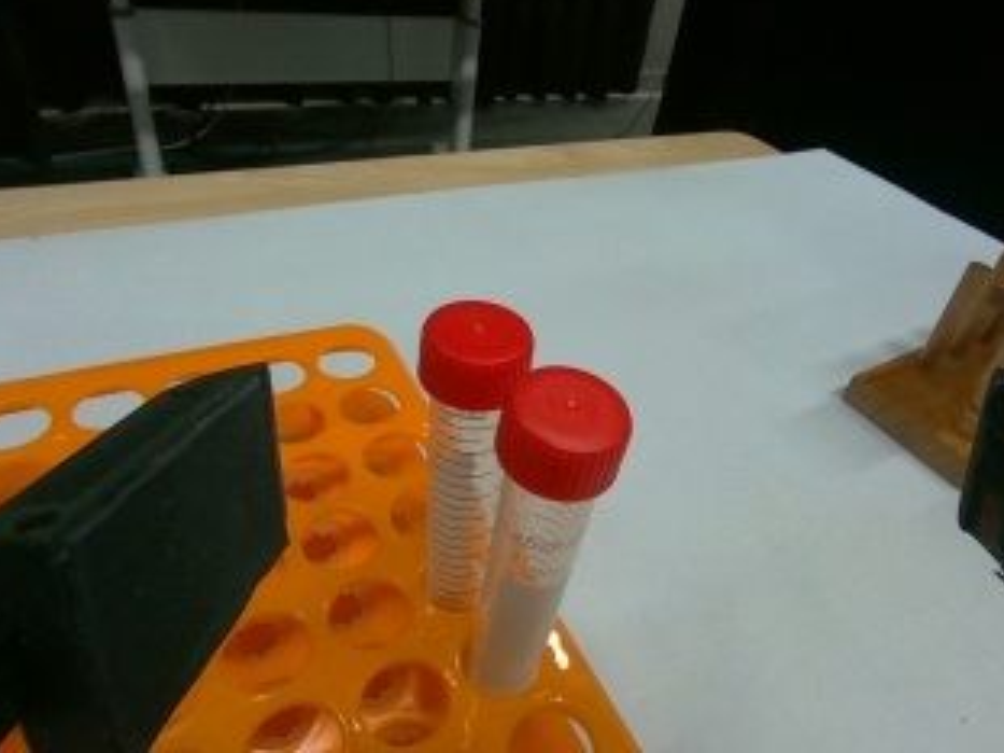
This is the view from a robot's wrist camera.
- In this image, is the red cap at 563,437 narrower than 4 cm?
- Yes
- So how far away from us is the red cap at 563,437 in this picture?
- 10.6 cm
